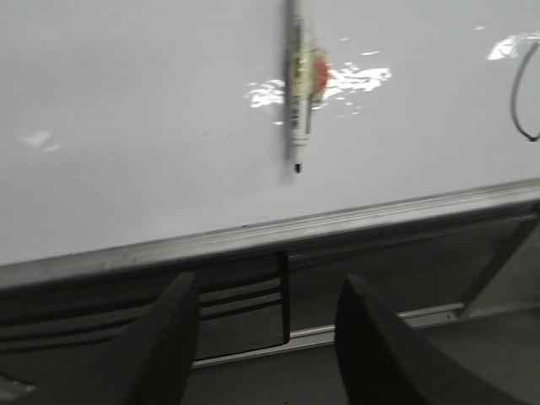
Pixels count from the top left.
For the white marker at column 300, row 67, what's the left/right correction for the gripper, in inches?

The left/right gap between the gripper fingers and the white marker at column 300, row 67 measures 0.9 in to the right.

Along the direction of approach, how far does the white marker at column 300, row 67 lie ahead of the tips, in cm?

The fingertips would draw level with the white marker at column 300, row 67 after a forward move of 20.1 cm.

